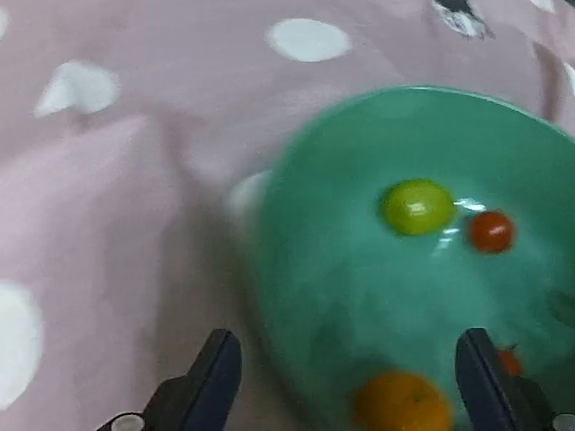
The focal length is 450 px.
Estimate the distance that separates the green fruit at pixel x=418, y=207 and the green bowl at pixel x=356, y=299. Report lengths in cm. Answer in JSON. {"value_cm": 6.3}
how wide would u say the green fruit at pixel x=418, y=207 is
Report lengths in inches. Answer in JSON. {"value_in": 1.6}
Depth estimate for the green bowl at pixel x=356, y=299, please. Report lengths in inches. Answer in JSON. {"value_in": 9.2}
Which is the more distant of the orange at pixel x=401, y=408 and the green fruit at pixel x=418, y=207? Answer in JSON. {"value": "green fruit"}
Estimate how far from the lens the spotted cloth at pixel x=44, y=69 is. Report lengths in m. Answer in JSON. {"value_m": 0.289}
